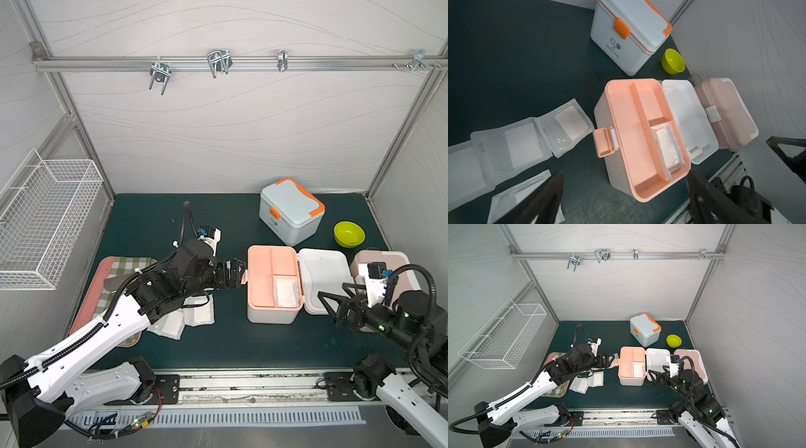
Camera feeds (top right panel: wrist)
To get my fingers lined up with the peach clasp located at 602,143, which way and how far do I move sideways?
40 mm to the left.
